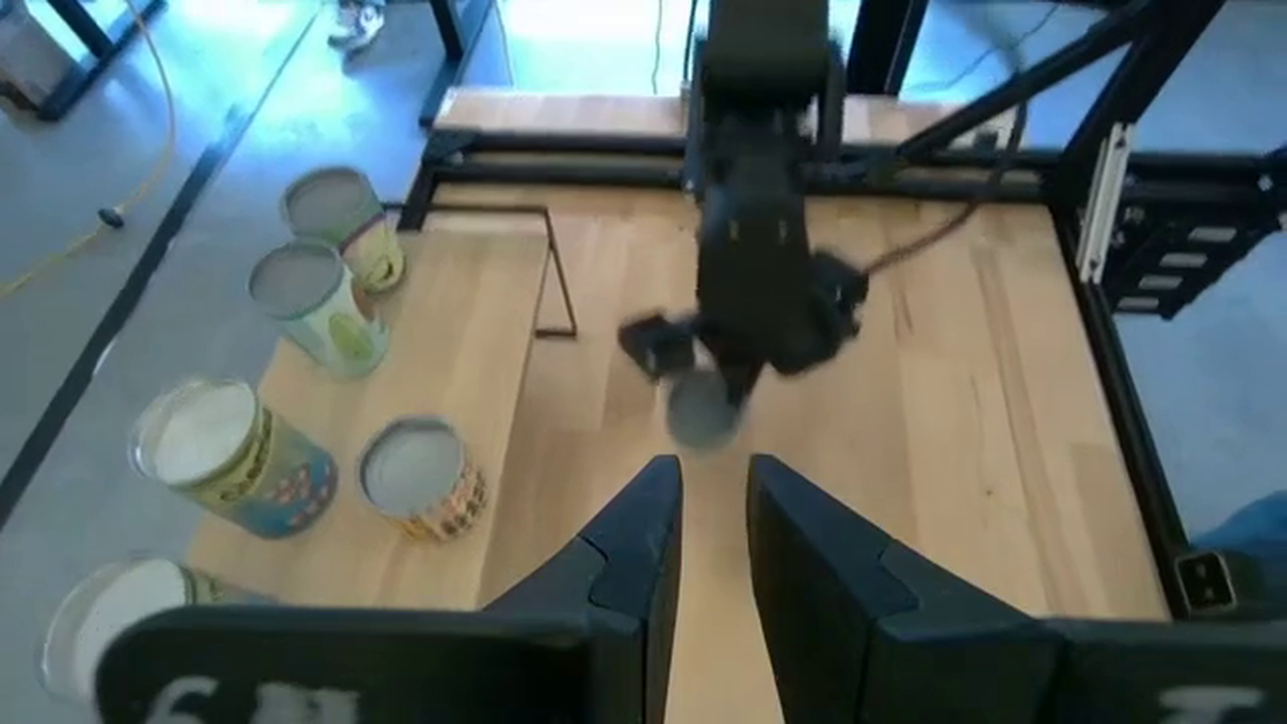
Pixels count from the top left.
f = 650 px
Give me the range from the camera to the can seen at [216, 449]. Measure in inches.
13.9 in.
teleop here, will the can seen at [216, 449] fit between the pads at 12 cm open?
Yes.
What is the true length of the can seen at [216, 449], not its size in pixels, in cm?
11.6 cm.
